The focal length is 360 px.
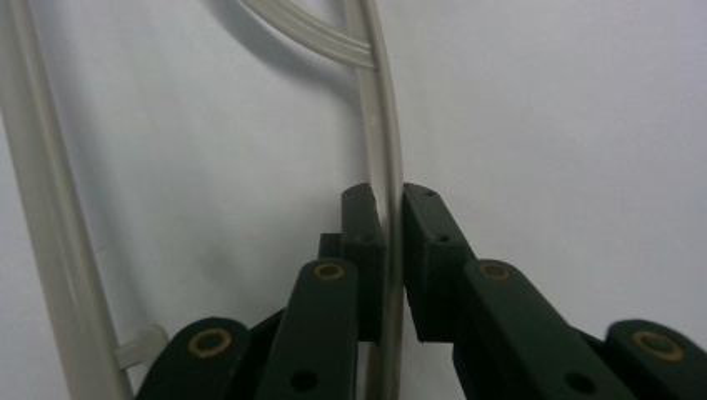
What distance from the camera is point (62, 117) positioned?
0.099 metres

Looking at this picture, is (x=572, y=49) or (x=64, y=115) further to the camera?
(x=572, y=49)

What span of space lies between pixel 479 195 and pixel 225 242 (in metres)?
0.083

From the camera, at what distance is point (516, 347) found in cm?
5.3

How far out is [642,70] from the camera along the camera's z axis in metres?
0.132

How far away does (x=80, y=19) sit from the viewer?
12.1 cm

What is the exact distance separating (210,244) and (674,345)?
4.34 inches

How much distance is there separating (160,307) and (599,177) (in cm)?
15.0

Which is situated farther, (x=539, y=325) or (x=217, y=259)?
(x=217, y=259)

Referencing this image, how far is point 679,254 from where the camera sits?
0.122 m

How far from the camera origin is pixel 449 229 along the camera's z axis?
0.080 metres

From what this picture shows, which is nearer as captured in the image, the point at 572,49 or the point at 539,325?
the point at 539,325

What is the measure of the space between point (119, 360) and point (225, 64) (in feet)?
0.304

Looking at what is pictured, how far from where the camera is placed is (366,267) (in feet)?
0.247

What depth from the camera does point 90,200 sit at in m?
0.095

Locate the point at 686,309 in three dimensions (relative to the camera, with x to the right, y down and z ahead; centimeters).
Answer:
(11.1, 3.7, 12.0)

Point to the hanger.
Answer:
(387, 167)

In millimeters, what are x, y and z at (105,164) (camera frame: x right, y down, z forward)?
(-77, -11, 113)
